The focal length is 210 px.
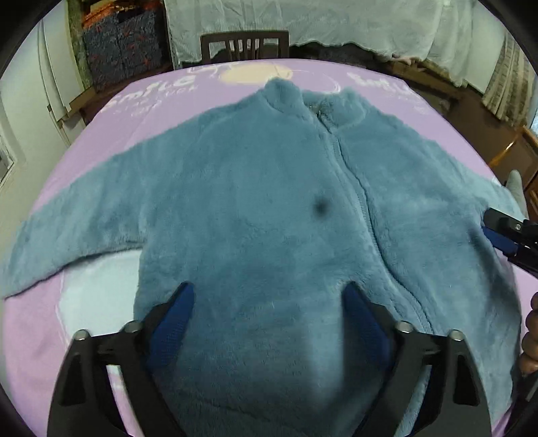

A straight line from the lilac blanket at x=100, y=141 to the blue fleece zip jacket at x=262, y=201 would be 29cm long.
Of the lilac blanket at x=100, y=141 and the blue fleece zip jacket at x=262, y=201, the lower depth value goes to the blue fleece zip jacket.
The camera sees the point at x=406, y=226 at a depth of 13cm.
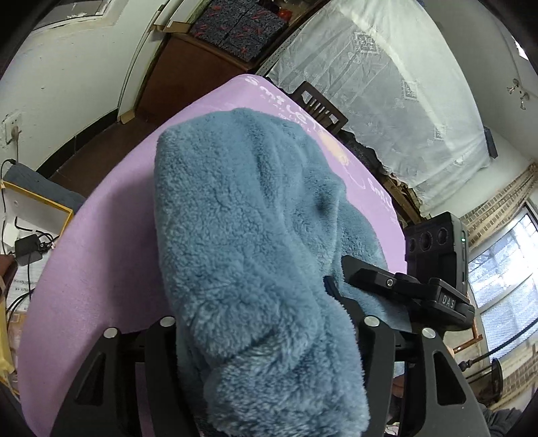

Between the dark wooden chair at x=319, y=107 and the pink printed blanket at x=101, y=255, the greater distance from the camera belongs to the dark wooden chair.
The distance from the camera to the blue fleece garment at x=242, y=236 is 7cm.
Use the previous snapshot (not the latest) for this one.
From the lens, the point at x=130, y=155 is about 17cm away.
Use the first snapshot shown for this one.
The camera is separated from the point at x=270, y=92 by 21cm.
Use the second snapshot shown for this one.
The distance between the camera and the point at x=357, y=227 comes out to 14cm.
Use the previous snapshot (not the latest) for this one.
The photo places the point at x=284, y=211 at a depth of 14cm.
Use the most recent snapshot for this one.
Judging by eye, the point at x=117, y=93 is 79cm from the camera.
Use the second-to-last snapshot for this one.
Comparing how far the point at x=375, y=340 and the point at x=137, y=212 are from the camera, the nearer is the point at x=375, y=340.
